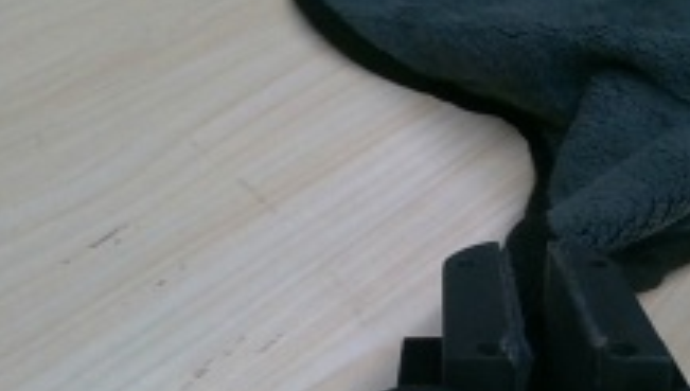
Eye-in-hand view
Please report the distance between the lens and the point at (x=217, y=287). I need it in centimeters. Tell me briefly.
Along the camera's viewing axis, the point at (x=217, y=287) is 21.5 centimeters out.
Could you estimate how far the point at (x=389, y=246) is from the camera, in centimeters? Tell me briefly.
In this image, the depth of the point at (x=389, y=246) is roughly 22.1 centimeters.
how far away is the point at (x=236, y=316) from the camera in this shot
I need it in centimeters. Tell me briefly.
The distance from the camera to the point at (x=236, y=316) is 20.8 centimeters.
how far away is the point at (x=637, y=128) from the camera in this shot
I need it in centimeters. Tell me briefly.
The distance from the camera to the point at (x=637, y=128) is 22.7 centimeters.
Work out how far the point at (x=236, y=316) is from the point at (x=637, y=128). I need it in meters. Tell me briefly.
Between the point at (x=236, y=316) and the point at (x=637, y=128), the distance is 0.145 meters.
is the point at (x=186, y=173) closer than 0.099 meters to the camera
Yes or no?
No
